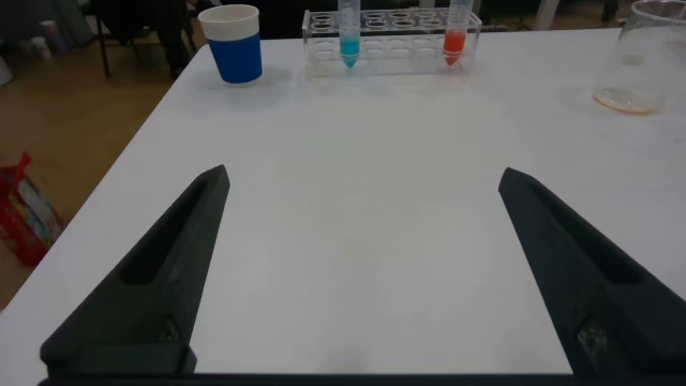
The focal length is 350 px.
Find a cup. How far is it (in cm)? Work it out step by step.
Position in the image: (229, 21)
Edges: (209, 45), (260, 42)
Span in the image = sqrt((260 - 209)^2 + (45 - 42)^2) = 51 px
True span ≈ 6.5 cm
Depth = focal length * true span / span in the image = 350 * 6.5 / 51 = 44.6 cm
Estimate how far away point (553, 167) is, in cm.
34.2
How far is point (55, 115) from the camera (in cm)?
190.5
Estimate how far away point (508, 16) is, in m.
2.89
